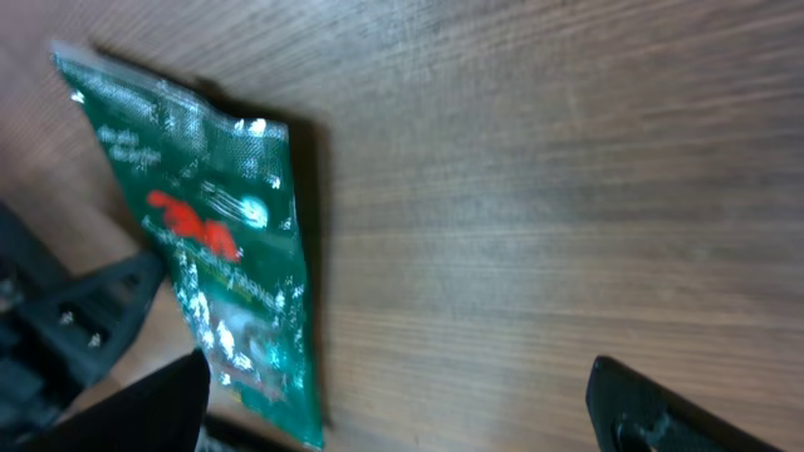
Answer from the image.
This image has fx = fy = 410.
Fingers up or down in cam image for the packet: up
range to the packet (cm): 18.6
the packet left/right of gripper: left
